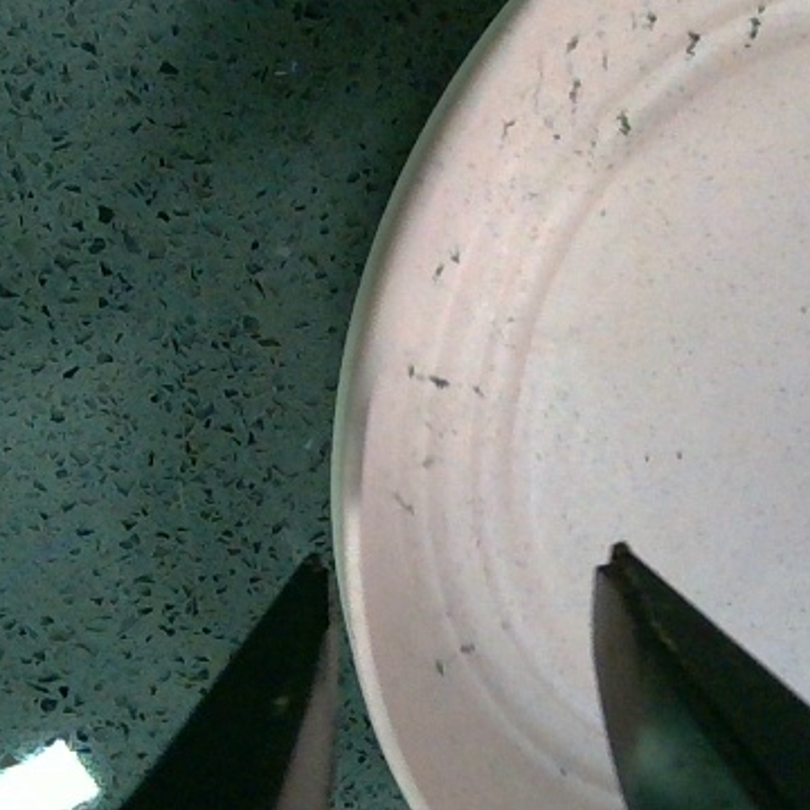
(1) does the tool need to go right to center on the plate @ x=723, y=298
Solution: yes
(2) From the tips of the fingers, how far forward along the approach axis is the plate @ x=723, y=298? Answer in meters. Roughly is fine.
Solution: approx. 0.07 m
